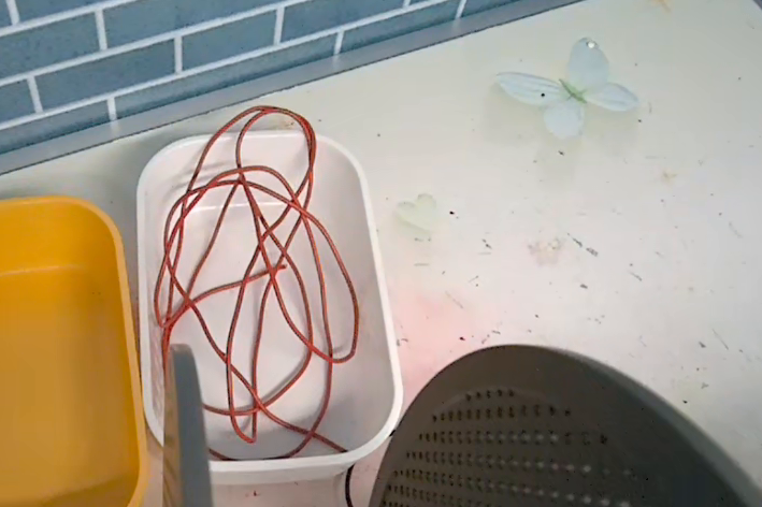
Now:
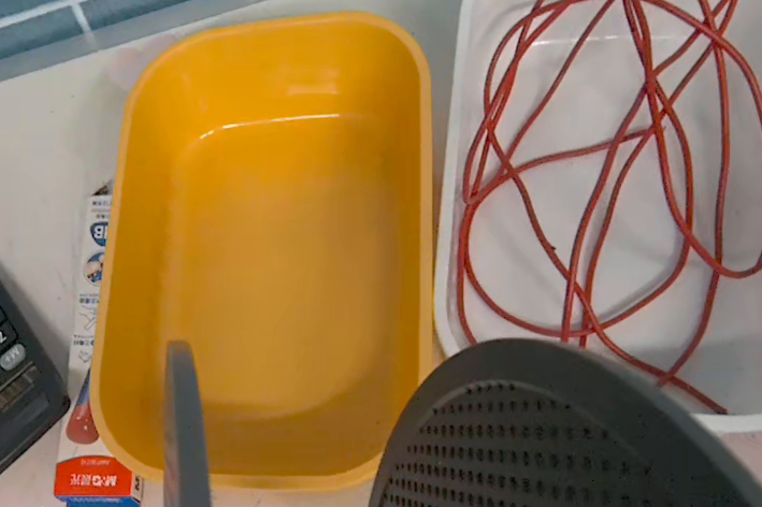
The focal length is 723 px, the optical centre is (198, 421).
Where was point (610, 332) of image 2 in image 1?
[271, 407]
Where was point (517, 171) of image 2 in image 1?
[193, 301]
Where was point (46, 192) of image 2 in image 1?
out of view
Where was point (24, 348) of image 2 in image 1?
out of view
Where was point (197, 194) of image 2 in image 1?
out of view
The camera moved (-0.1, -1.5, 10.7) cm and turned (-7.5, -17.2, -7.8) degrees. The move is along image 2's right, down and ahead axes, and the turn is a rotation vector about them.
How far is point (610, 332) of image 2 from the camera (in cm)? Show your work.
Match in image 1: (271, 407)
Lens distortion: small
Without the rotation = (271, 407) rotated by (7.5, 17.2, 7.8) degrees = (514, 333)
Parallax in x = 514 - 610 = -96 px
Pixels from centre = 514 - 198 = 316 px
Depth = (focal length × move right - pixels from centre × move ahead) / parallax = (723 × (-0.1) - 316 × 10.7) / (-96) = (-72.3 - 3381.2) / (-96) = -3453.5 / (-96) = 36.0 cm
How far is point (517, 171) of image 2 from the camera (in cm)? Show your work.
Match in image 1: (193, 301)
Lens distortion: small, but non-square pixels can throw off triangulation
Depth ≈ 40.2 cm
